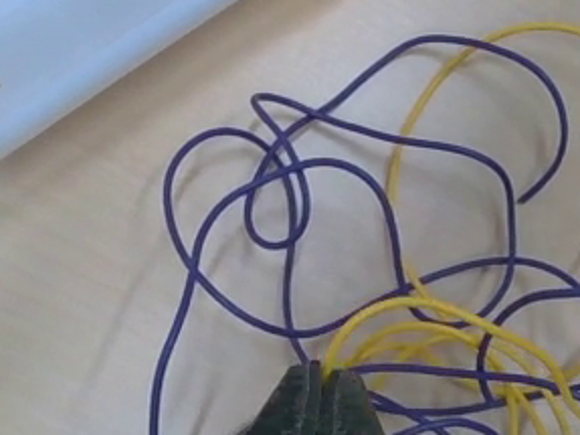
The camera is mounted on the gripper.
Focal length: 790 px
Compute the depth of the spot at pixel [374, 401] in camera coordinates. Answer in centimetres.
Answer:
20.1 cm
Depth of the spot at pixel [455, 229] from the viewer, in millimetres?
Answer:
211 mm
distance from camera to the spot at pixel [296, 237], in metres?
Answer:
0.208 m
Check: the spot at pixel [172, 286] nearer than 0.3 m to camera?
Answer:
Yes
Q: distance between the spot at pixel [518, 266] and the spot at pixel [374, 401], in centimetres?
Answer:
5.3 cm
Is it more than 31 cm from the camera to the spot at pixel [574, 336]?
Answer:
No
